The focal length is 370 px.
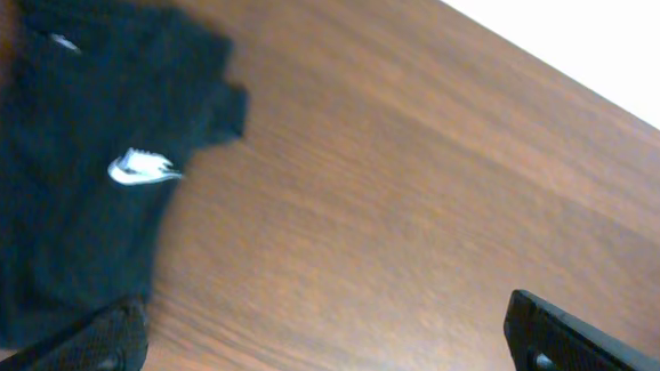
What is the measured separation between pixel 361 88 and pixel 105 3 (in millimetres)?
237

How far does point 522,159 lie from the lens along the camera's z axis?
16.51 inches

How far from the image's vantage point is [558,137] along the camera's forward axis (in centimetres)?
44.0

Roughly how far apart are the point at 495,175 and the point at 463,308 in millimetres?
147

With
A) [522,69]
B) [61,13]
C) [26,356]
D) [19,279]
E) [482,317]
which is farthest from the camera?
[522,69]

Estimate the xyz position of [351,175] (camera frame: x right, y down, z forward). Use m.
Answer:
(0.020, -0.010, 0.358)

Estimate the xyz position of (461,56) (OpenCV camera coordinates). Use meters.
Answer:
(0.148, -0.145, 0.414)

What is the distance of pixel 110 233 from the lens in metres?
0.289

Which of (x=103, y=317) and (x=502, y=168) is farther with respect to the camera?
(x=502, y=168)

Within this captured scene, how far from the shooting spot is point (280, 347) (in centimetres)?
32.0

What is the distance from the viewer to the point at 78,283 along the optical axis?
28.0 centimetres

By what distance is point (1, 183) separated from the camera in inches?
10.57

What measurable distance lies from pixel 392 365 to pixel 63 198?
0.312m

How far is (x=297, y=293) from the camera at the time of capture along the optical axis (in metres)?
0.330

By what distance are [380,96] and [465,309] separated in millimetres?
233

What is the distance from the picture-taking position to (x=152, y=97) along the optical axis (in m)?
0.300

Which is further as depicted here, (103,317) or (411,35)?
(411,35)
